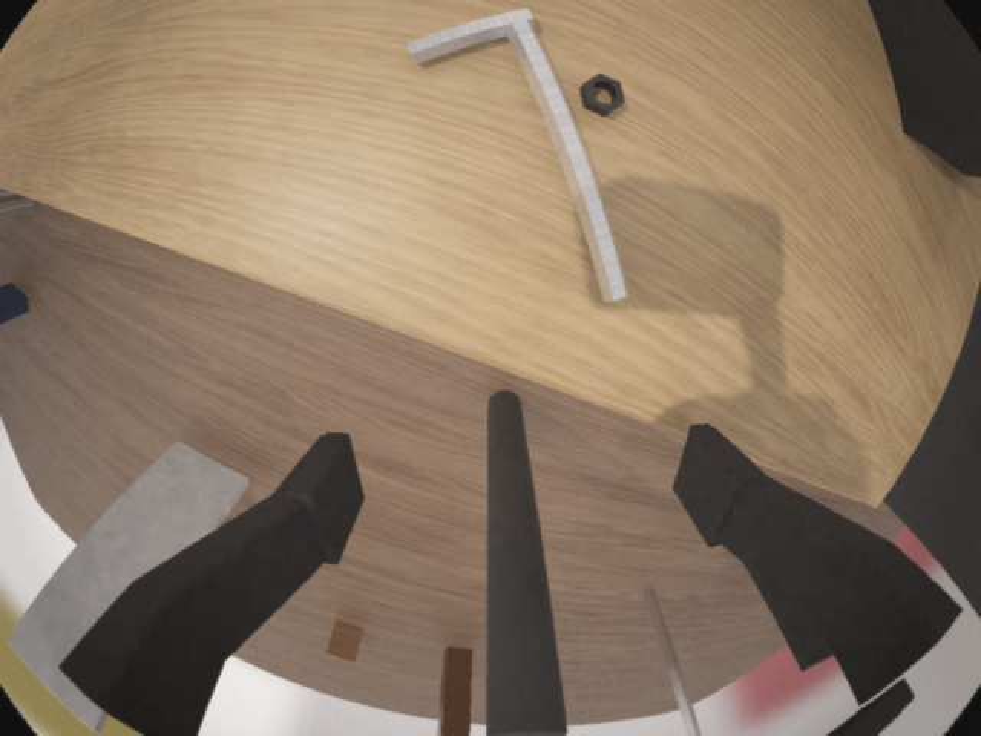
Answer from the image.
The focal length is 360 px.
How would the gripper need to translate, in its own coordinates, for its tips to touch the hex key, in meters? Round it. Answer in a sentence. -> In gripper coordinates, the offset from the fingertips to the hex key is 0.01 metres right, 0.09 metres up and 0.00 metres forward.
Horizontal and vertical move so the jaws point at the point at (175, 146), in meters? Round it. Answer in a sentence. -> For the TCP to aim directly at the point at (175, 146), the required in-plane correction is 0.11 metres left and 0.10 metres up.
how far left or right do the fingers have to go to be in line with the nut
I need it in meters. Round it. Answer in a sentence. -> Seen from the wrist camera, the nut is offset from the fingertips by 0.02 metres right.
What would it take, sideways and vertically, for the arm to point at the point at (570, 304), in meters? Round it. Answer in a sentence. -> To line the gripper up with the point at (570, 304), it should move 0.01 metres right and 0.05 metres up.
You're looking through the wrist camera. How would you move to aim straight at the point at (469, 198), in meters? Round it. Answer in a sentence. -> Centering the claw on the point at (469, 198) means moving it 0.02 metres left and 0.07 metres up.
